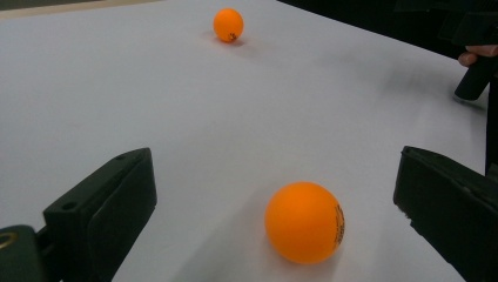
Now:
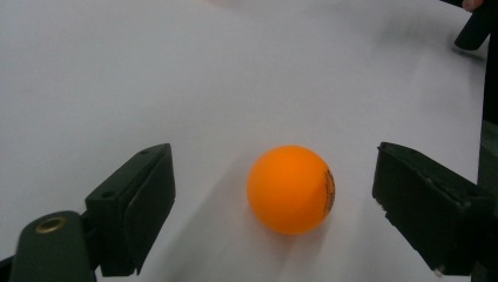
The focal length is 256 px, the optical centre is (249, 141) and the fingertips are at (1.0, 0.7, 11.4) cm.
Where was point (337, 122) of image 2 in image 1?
[347, 162]
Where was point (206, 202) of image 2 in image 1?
[222, 232]
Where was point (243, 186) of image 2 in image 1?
[258, 218]
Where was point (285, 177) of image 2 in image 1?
[299, 209]
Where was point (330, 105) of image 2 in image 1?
[340, 146]
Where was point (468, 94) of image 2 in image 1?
[470, 140]
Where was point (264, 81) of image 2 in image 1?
[279, 122]
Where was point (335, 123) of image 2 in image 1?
[345, 163]
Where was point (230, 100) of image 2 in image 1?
[247, 139]
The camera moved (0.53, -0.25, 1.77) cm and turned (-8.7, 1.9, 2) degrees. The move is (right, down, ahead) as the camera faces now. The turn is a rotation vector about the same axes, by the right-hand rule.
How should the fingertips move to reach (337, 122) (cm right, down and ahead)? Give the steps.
Match in image 1: (347, 162)
Lens distortion: small
With the camera's turn undone = (347, 162) rotated by (8.7, -1.9, -2) degrees = (337, 120)
Parallax in y = 120 - 122 = -2 px, too small to triangulate
Estimated depth ≈ 18.6 cm
Right of the camera = (x - centre x) · depth / focal length = (337 - 249) · 18.6 / 256 = 6.4 cm
Down from the camera = (y - centre y) · depth / focal length = (122 - 141) · 18.6 / 256 = -1.4 cm
From the fingertips = (right, down, depth) - fingertips = (6.4, -1.4, 18.6) - (1.0, 0.7, 11.4) = (5.4, -2.1, 7.2) cm
Between the fingers? no
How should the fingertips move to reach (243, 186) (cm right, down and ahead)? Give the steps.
Match in image 1: (258, 218)
Lens distortion: small
With the camera's turn undone = (258, 218) rotated by (8.7, -1.9, -2) degrees = (251, 177)
Parallax in y = 177 - 186 = -9 px, too small to triangulate
Estimated depth ≈ 14.2 cm
Right of the camera = (x - centre x) · depth / focal length = (243 - 249) · 14.2 / 256 = -0.3 cm
Down from the camera = (y - centre y) · depth / focal length = (186 - 141) · 14.2 / 256 = 2.5 cm
From the fingertips = (right, down, depth) - fingertips = (-0.3, 2.5, 14.2) - (1.0, 0.7, 11.4) = (-1.3, 1.8, 2.8) cm
Between the fingers? no
